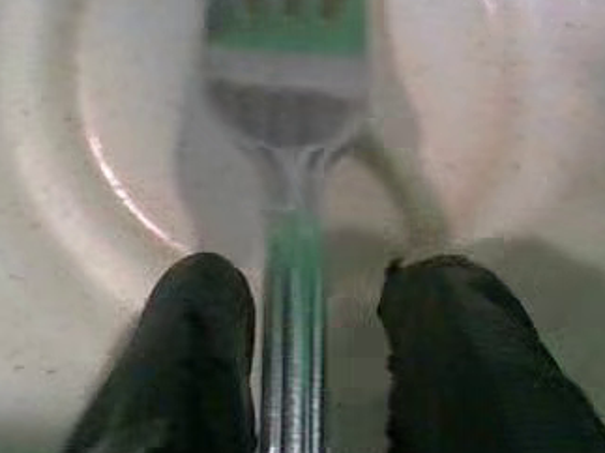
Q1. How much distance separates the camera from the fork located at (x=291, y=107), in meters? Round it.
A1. It's about 0.12 m away.

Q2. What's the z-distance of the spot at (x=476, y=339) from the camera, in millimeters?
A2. The camera is 76 mm from the spot at (x=476, y=339).

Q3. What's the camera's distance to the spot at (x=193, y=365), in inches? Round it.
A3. 3 in, roughly.

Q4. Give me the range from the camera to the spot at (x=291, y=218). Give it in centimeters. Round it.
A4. Depth: 12 cm.

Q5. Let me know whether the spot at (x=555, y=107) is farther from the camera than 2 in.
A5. Yes

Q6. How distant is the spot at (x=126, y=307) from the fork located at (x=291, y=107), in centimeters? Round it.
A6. That's roughly 4 cm.

